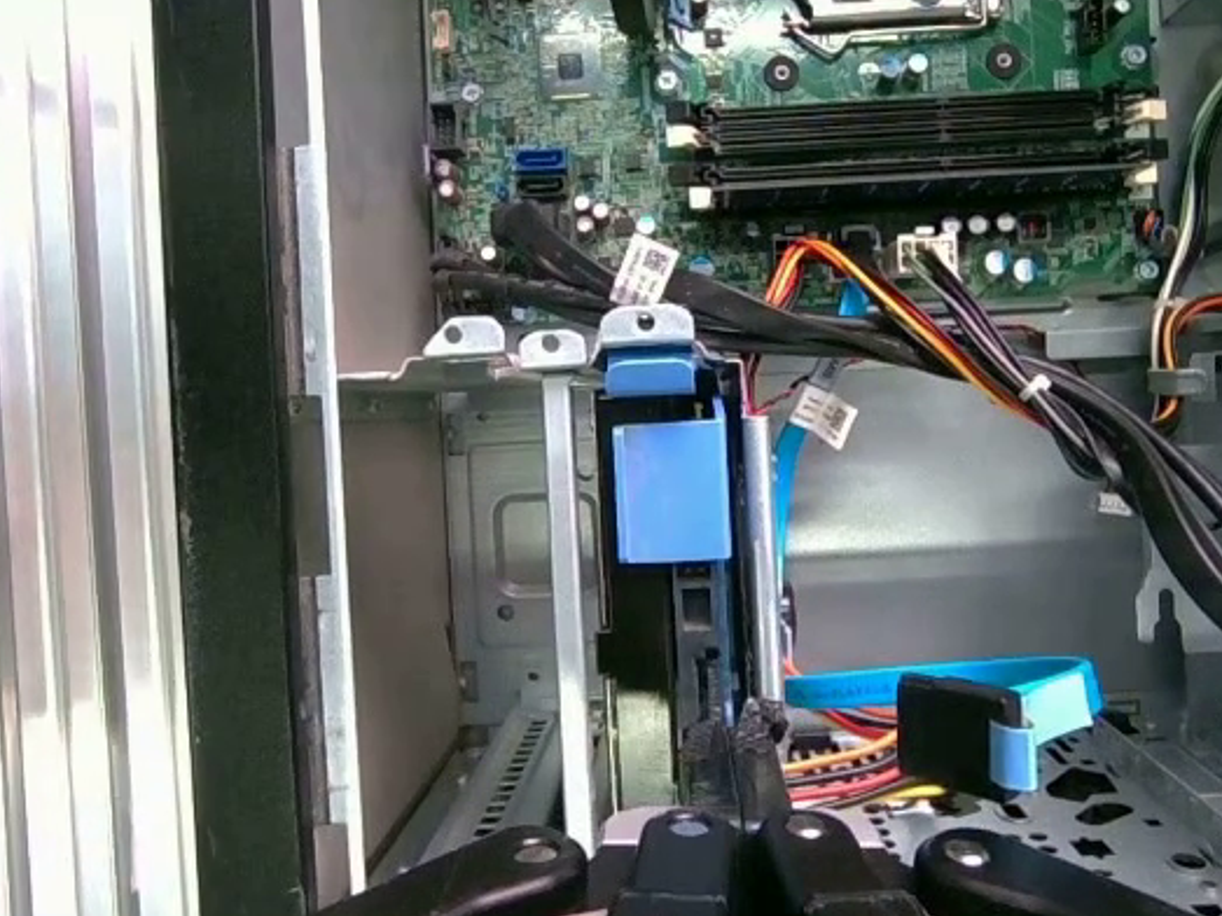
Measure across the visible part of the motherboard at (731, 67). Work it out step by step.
True span ≈ 24.5 cm
Edges: (428, 67), (1153, 67)
Span in pixels = 1153 − 428 = 725 px
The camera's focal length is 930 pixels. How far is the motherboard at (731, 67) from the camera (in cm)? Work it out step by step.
Distance from the camera = focal length × true span ÷ span in pixels = 930 × 24.5 ÷ 725 = 31.4 cm
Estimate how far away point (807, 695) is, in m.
0.220
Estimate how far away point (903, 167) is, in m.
0.303
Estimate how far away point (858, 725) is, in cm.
22.0
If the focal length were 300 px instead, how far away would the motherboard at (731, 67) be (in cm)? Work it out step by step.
Distance from the camera = focal length × true span ÷ span in pixels = 300 × 24.5 ÷ 725 = 10.1 cm
